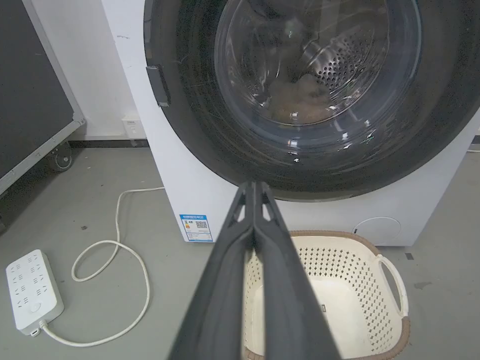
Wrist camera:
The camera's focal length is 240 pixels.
Query: Tell me how wide the power strip at [35, 298] is. I need it in mm.
Result: 112 millimetres.
Query: Report the depth value at the cream laundry basket at [342, 260]. I need it in mm.
Result: 557 millimetres.
Query: Estimate the distance from the camera to the blue sticker at [193, 221]. I need it in mm.
Result: 619 millimetres.
